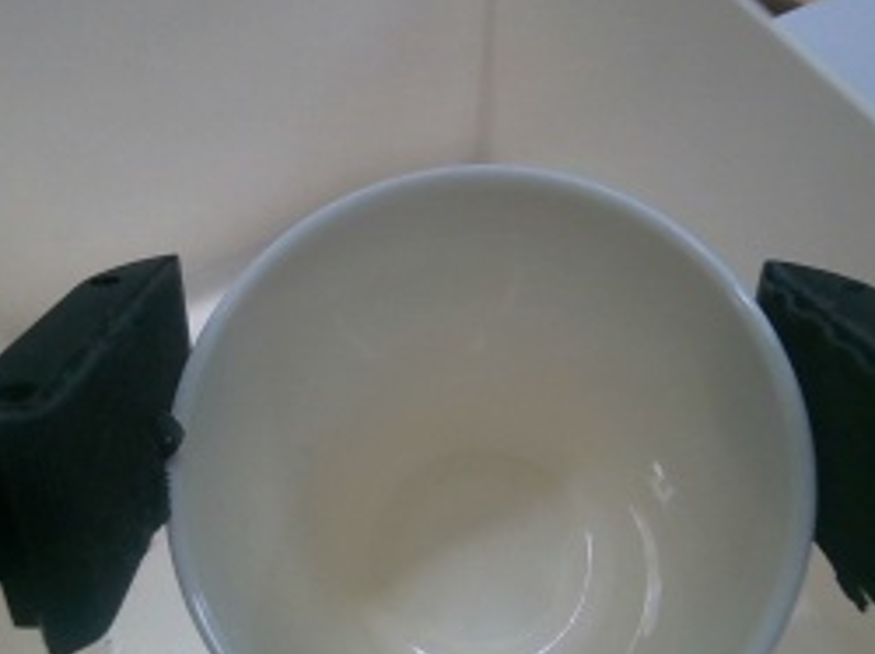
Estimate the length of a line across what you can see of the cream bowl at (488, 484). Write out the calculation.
Real size ≈ 7.6 cm
Edge pixels: (176, 482), (813, 482)
Apparent size = 813 - 176 = 637 px
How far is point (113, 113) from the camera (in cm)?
23.6
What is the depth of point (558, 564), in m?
0.119
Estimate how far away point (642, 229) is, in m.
0.096
